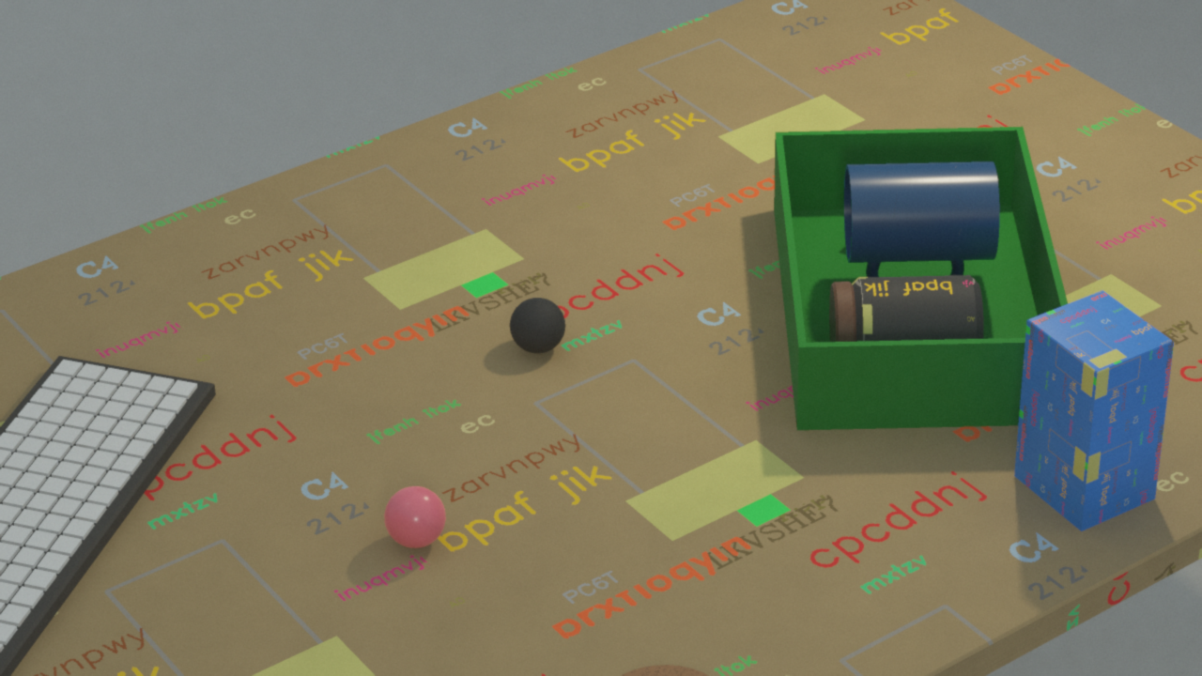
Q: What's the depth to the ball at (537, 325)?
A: Close to 2.07 m.
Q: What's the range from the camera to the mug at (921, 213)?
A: Roughly 2.07 m.
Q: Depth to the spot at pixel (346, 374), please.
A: Close to 2.08 m.
